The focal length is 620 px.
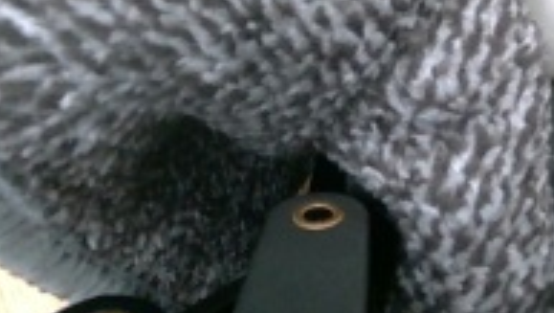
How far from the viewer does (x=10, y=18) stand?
0.222ft

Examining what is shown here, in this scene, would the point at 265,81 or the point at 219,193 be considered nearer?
the point at 265,81

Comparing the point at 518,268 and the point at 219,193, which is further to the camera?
the point at 219,193

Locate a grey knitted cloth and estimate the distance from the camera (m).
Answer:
(225, 24), 0.068 m

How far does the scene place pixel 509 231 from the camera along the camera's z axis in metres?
0.070

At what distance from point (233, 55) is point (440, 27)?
0.95 inches

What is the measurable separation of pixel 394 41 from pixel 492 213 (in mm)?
23

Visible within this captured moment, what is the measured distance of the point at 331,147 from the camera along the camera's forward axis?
3.09 inches

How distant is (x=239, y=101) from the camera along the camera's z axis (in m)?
0.073

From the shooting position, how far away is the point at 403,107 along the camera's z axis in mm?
72

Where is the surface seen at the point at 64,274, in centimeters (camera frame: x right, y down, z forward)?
(-2.7, 1.5, 9.1)

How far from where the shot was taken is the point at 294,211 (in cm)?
7.8

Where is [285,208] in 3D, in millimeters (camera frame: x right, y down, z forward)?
(1, 6, 79)

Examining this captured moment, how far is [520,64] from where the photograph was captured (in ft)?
0.236

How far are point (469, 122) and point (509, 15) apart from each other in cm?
1.5

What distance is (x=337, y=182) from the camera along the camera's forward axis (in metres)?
0.087

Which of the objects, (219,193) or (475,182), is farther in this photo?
(219,193)
